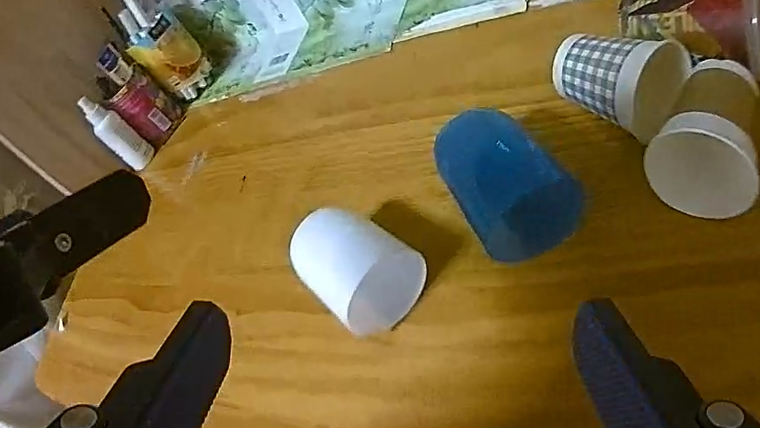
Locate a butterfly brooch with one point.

I can't see the butterfly brooch here.

